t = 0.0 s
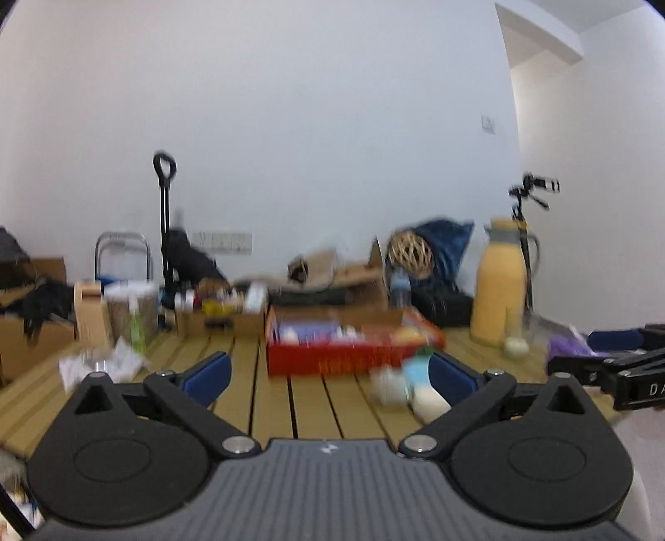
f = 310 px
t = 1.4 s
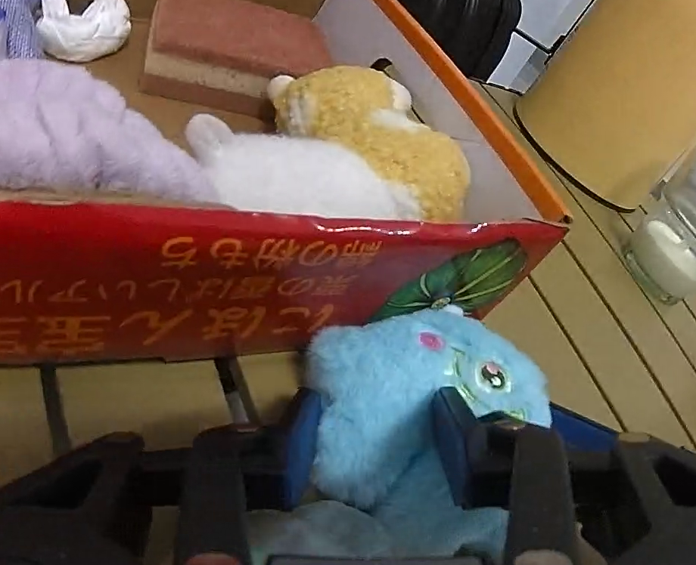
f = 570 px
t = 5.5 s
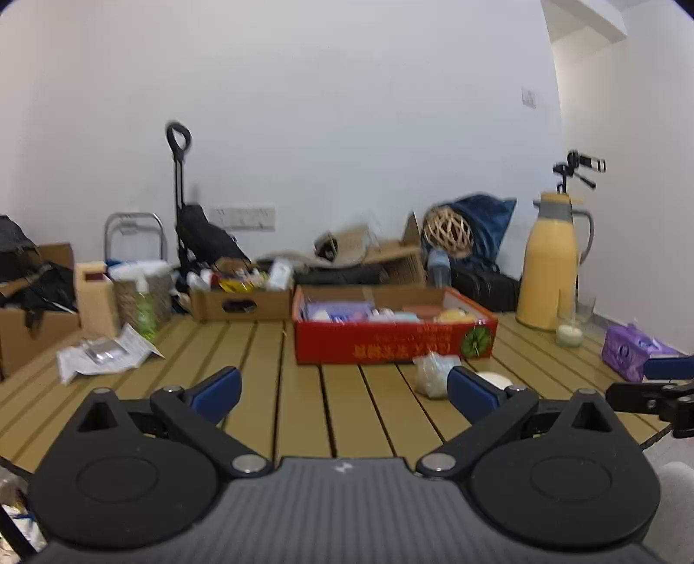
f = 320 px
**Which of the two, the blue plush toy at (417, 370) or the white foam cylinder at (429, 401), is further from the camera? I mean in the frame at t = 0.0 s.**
the blue plush toy

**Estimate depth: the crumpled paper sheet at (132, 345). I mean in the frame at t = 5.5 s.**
476 mm

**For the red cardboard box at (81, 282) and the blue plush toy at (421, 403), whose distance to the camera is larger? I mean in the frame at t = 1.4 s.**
the blue plush toy

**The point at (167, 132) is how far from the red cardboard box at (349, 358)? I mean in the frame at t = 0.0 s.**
1232 mm

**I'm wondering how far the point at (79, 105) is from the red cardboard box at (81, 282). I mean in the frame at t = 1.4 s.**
43 mm

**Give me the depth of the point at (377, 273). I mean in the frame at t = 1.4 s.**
161 mm

